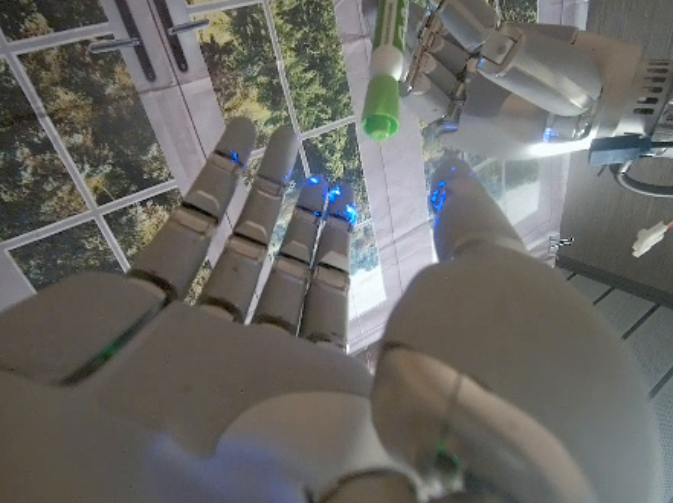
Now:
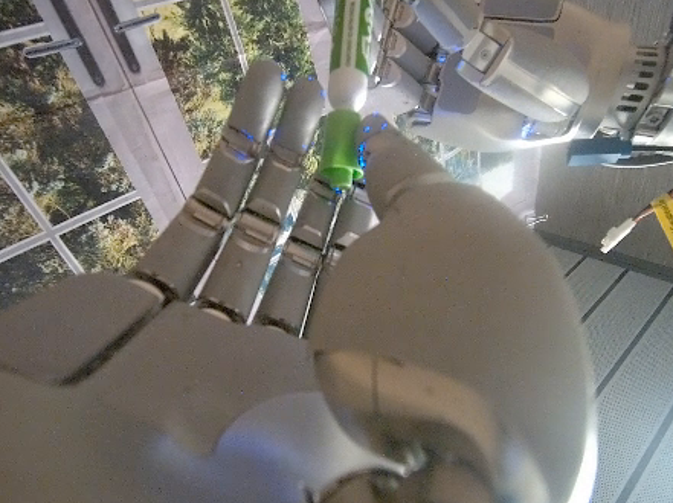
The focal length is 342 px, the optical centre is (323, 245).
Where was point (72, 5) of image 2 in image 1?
[134, 8]
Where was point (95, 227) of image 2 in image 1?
[135, 211]
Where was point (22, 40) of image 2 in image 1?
[89, 37]
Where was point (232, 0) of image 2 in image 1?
[275, 11]
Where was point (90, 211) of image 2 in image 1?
[132, 195]
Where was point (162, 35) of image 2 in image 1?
[209, 39]
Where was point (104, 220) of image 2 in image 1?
[143, 204]
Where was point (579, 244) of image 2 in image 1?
[606, 274]
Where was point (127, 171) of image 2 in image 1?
[168, 161]
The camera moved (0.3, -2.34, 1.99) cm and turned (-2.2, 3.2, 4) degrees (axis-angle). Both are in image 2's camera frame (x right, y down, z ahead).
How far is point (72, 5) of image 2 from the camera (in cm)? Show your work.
Same point in image 1: (134, 8)
Lens distortion: small, but non-square pixels can throw off triangulation
Depth: about 39.0 cm
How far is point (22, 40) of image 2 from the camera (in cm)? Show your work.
Same point in image 1: (89, 37)
Lens distortion: small, but non-square pixels can throw off triangulation
Depth: about 37.7 cm
